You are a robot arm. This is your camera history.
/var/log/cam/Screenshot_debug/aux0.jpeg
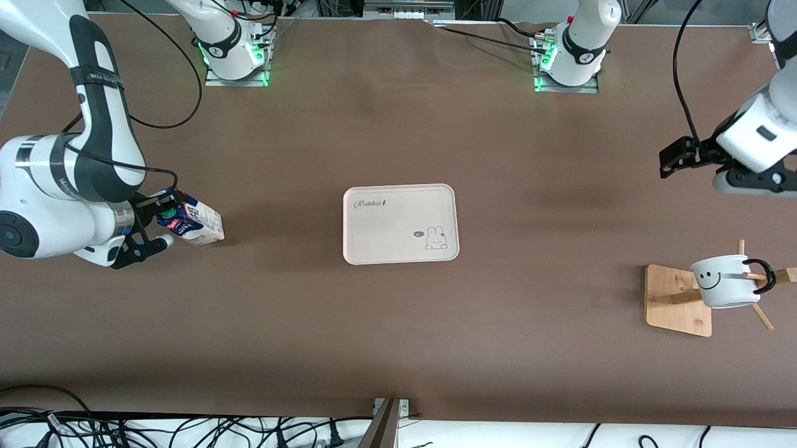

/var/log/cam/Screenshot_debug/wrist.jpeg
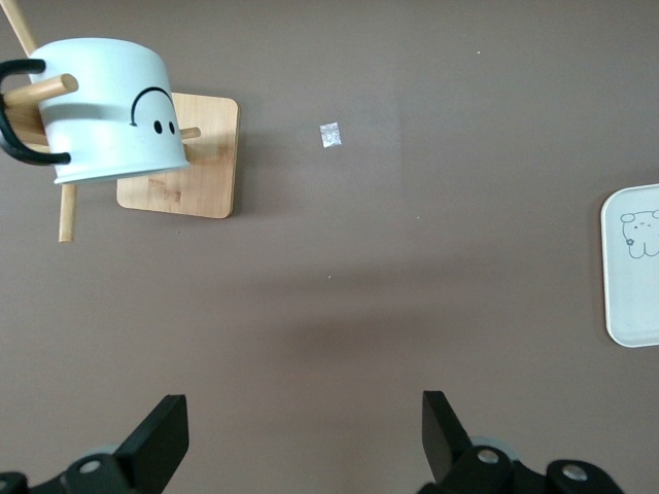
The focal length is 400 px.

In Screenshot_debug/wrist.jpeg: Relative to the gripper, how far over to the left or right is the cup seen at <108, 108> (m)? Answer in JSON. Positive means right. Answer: {"right_m": -0.14}
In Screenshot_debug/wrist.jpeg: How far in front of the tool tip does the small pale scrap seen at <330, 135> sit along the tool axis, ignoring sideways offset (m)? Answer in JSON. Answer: {"estimate_m": 0.39}
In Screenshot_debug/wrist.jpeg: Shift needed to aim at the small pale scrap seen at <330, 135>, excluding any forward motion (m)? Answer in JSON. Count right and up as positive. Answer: {"right_m": 0.01, "up_m": 0.18}
